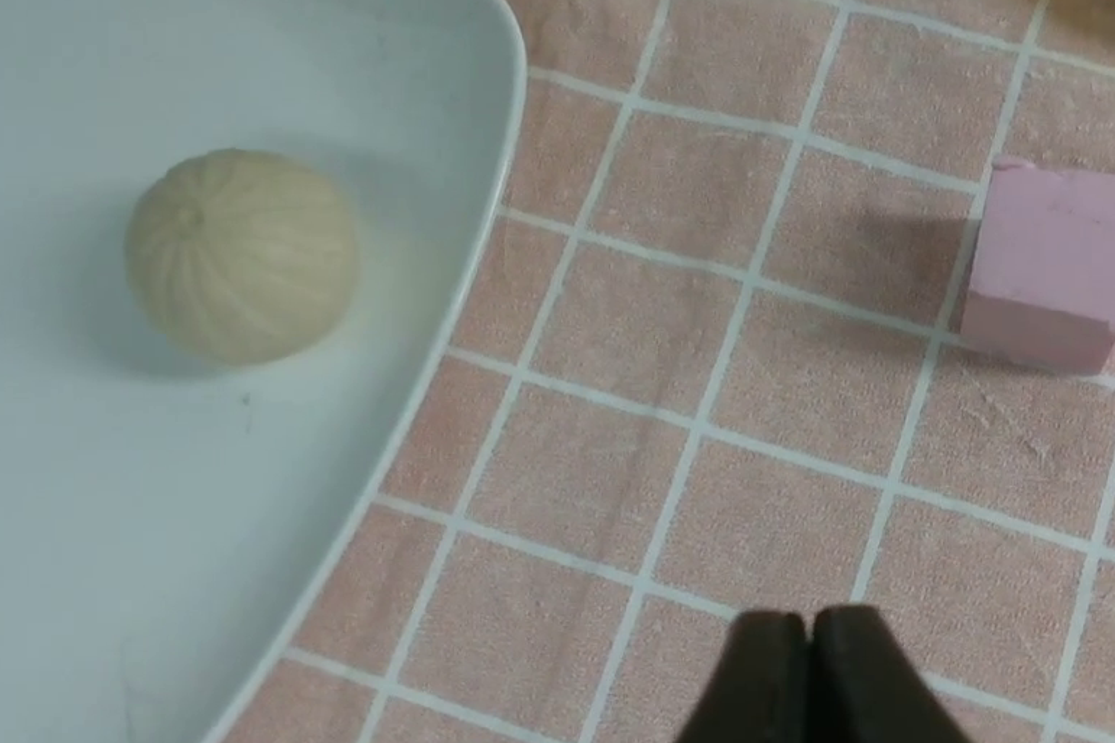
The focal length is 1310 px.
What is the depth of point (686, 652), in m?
0.30
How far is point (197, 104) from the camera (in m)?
0.35
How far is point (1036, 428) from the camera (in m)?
0.31
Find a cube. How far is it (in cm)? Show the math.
Position in the image: (1065, 217)
Opposite edges: (1037, 366), (1070, 171)
Apparent size = √((1070 - 1037)² + (366 - 171)²) = 198 px
Actual size ≈ 4.6 cm
Distance from the camera = focal length × actual size / apparent size = 1310 × 4.6 / 198 = 30.4 cm
